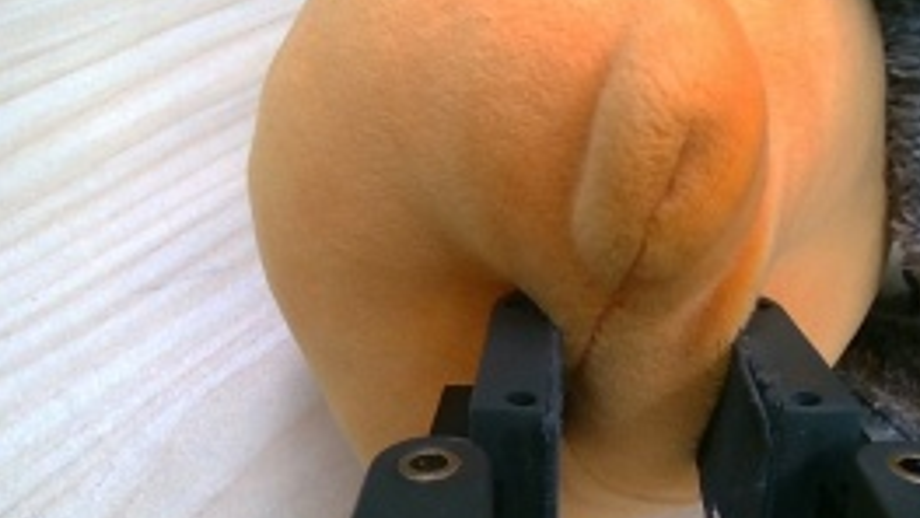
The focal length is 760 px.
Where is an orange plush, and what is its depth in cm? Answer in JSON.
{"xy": [575, 113], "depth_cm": 7.7}
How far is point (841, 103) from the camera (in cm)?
9.2
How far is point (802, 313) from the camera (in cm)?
10.9
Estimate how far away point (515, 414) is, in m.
0.07
